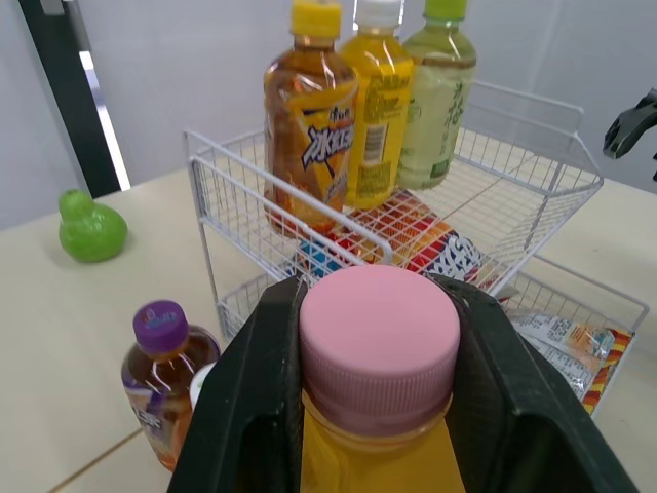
As far as I can tell, the pink cap at x=380, y=334 is 2.9 inches from the camera.
From the viewpoint of this photo, the spot at pixel x=435, y=377 is 2.7 inches away.
Seen from the camera, the spot at pixel x=319, y=20 lies at a depth of 8.6 inches.
Going straight from the spot at pixel x=479, y=300 to the pink cap at x=380, y=334 covers 0.9 inches.
Of the spot at pixel x=151, y=402 and the spot at pixel x=77, y=190, the one in front from the camera's view is the spot at pixel x=151, y=402.
Of the spot at pixel x=479, y=300 and the spot at pixel x=169, y=470, the lower depth value goes to the spot at pixel x=479, y=300.
